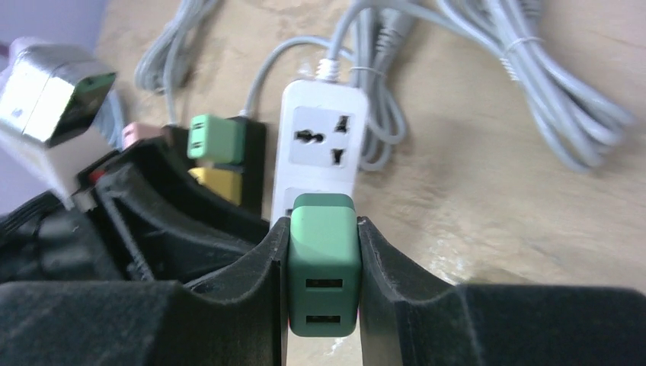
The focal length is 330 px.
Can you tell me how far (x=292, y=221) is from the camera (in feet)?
0.417

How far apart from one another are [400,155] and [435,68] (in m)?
0.076

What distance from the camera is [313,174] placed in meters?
0.206

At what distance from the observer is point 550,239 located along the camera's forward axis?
0.215 metres

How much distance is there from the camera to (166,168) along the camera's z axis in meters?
0.219

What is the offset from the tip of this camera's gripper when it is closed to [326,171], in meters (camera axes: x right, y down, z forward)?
(0.000, -0.026, 0.057)

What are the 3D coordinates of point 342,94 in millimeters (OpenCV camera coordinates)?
(8, -55, 193)

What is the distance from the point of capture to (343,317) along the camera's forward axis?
116 millimetres

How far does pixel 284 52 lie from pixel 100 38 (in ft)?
1.595

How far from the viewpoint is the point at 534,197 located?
22.2 centimetres

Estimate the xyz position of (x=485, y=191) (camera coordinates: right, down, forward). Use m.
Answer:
(0.113, 0.002, 0.239)

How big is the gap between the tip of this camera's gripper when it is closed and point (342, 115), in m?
0.076

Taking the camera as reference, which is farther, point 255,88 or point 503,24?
point 255,88

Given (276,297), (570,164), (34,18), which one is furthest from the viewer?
(34,18)

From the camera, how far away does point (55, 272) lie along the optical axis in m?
0.186

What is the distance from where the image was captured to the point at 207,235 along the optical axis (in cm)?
19.4

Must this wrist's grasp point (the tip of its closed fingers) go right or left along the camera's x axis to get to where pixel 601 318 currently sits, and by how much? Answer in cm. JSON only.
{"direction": "right", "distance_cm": 2.9}

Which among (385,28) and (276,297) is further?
(385,28)

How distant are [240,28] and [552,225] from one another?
385 mm

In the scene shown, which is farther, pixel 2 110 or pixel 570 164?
pixel 570 164

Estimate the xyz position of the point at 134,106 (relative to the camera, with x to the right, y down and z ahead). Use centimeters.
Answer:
(-31.1, -13.1, 52.3)

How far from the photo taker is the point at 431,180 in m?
0.260

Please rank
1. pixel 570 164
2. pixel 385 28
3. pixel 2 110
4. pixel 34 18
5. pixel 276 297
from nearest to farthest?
1. pixel 276 297
2. pixel 2 110
3. pixel 570 164
4. pixel 385 28
5. pixel 34 18

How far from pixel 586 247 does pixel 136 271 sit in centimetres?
27.0

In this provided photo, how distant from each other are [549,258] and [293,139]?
18.2 cm

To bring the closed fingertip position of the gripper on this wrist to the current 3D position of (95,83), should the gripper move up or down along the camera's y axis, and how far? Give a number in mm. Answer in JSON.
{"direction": "up", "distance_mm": 68}

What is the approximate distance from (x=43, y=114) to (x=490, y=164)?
0.265 metres
